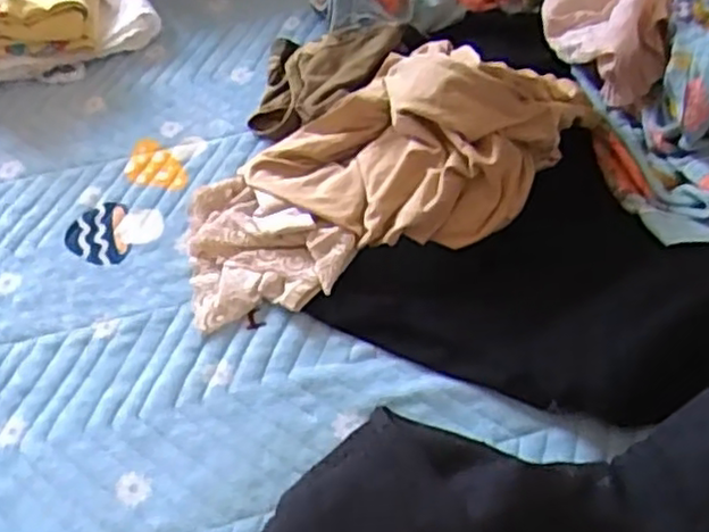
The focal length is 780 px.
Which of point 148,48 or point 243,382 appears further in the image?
point 148,48

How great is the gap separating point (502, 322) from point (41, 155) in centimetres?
46.0

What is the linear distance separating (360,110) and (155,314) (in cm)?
24.8

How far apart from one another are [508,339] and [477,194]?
0.388ft

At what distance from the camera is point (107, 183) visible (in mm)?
704

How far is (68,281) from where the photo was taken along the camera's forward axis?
24.60 inches

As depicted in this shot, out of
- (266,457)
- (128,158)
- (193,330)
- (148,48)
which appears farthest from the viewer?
(148,48)

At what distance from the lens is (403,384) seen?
1.826ft

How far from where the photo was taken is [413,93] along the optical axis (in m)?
0.624

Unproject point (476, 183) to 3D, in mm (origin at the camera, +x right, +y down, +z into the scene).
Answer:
(95, -64, 612)

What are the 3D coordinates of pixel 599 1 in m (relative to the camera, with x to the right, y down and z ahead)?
(0.238, -0.257, 0.766)

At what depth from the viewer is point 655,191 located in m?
0.645

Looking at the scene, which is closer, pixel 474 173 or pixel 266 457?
pixel 266 457

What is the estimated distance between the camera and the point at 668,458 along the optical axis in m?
0.470

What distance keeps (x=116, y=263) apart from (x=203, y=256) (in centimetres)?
7.8

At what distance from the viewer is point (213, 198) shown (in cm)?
66.8

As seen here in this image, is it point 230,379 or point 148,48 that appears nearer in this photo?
point 230,379

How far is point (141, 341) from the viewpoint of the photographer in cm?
58.8

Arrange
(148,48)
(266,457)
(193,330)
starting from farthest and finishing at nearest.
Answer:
1. (148,48)
2. (193,330)
3. (266,457)

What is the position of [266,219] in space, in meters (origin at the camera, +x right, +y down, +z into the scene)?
(-0.072, -0.038, 0.631)

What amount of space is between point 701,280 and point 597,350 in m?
0.094

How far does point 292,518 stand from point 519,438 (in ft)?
0.547

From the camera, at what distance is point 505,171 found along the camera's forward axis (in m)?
0.611
